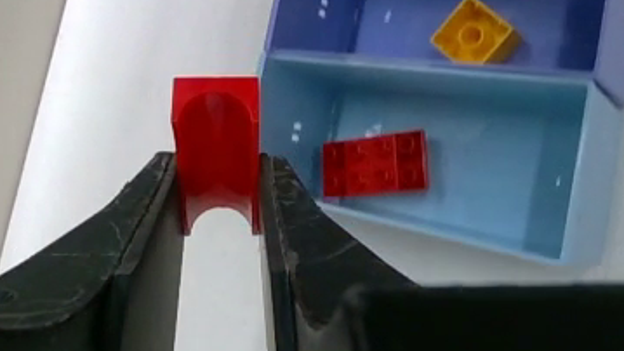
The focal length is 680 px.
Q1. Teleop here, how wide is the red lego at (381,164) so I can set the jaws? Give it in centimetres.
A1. 3.0 centimeters

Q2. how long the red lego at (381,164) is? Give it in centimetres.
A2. 6.0 centimeters

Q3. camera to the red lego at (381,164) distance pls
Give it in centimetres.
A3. 36.6 centimeters

